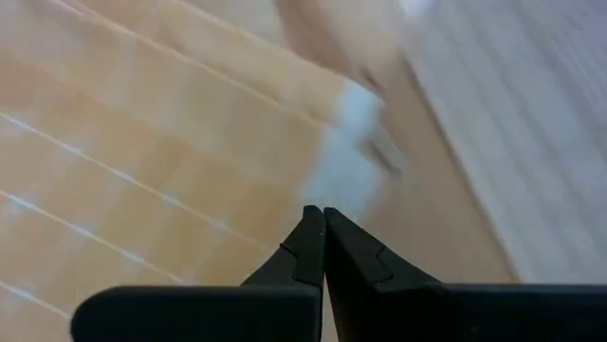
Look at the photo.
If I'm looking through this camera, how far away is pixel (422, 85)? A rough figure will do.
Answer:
22 cm.
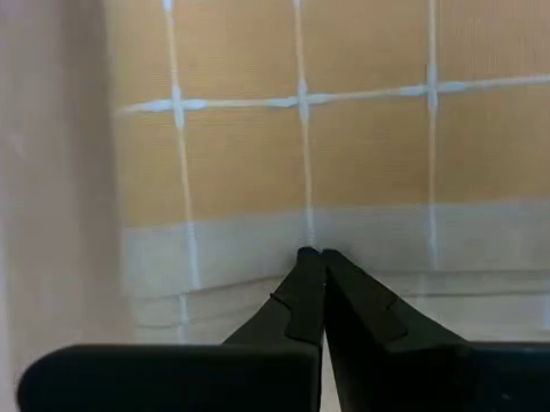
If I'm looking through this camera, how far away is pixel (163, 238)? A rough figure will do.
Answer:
12 cm.
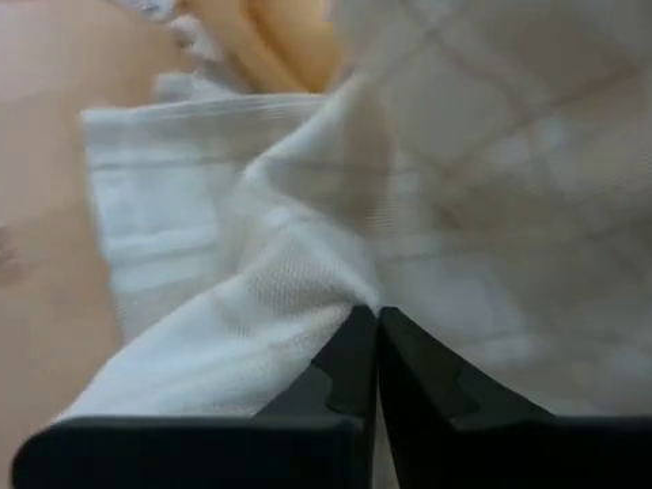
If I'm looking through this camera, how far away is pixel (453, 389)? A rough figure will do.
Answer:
6 cm.
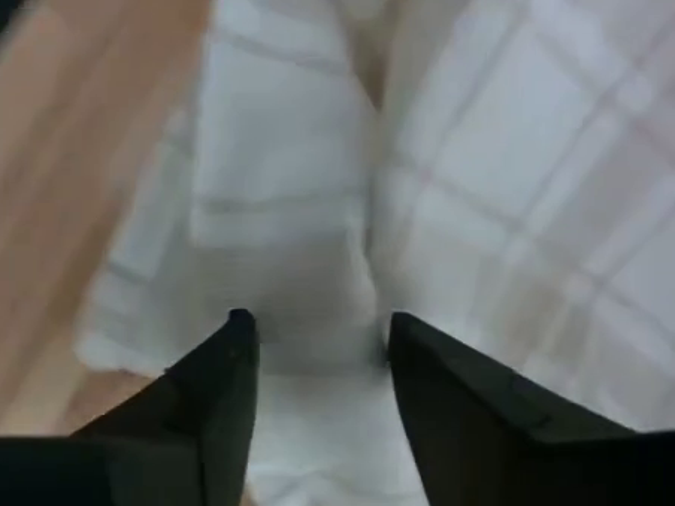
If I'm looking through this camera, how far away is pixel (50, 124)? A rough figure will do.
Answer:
12 cm.
